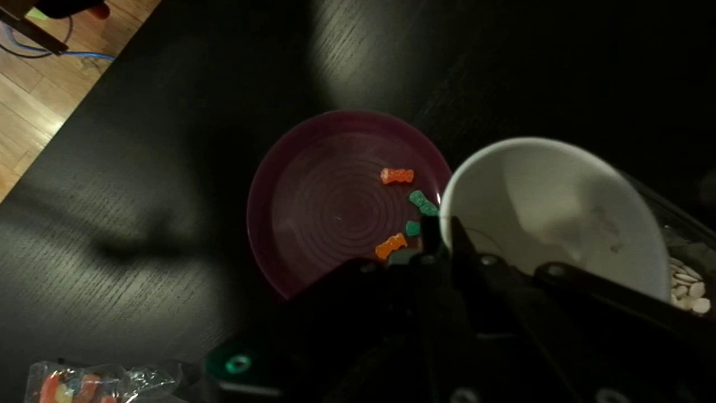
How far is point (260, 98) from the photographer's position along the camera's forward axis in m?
0.38

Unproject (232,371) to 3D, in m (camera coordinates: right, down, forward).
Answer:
(-0.026, 0.034, 0.083)

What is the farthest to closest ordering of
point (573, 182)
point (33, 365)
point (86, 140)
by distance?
1. point (86, 140)
2. point (33, 365)
3. point (573, 182)

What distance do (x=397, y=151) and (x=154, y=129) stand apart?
0.23 m

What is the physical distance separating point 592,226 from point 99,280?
1.259 feet

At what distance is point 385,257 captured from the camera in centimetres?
36.5

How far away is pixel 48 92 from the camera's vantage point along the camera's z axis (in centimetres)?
113.1

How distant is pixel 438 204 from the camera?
37.4 centimetres

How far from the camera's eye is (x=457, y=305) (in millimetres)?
99

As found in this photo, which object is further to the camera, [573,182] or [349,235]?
[349,235]

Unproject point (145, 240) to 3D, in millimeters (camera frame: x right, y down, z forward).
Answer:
(-192, 34, 368)

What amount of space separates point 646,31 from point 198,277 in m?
0.48

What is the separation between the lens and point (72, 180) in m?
0.37

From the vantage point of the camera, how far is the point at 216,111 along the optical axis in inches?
15.04

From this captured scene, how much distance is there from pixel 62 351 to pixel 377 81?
368mm

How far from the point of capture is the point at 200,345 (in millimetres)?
359

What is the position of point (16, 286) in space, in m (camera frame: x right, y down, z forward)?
(-0.301, 0.074, 0.360)

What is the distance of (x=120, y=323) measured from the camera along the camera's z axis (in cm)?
35.9

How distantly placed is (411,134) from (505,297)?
0.927 feet

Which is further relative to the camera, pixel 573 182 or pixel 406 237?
pixel 406 237

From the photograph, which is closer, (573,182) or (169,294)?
(573,182)

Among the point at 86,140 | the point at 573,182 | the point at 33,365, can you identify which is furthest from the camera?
the point at 86,140

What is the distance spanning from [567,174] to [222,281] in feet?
0.97
